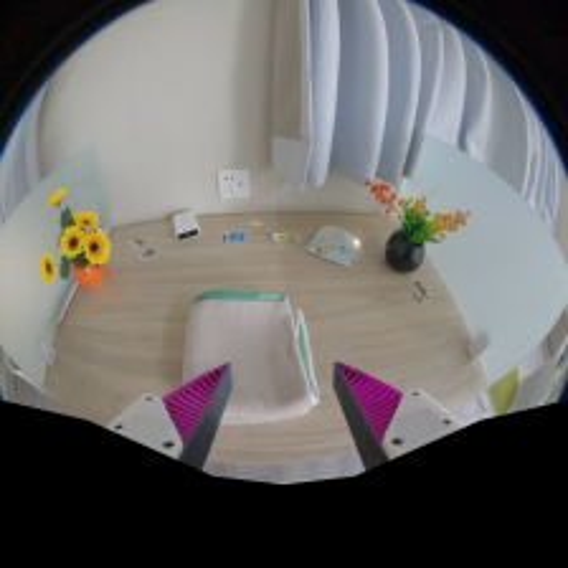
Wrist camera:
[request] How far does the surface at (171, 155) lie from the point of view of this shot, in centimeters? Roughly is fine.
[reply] 47 centimeters
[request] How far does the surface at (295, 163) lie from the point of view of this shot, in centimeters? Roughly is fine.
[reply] 39 centimeters
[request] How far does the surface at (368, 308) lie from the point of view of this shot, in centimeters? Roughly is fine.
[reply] 42 centimeters
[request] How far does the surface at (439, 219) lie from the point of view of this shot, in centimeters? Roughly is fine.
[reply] 36 centimeters
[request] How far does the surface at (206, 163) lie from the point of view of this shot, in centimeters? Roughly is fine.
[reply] 51 centimeters
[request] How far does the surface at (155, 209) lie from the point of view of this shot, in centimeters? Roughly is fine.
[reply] 58 centimeters
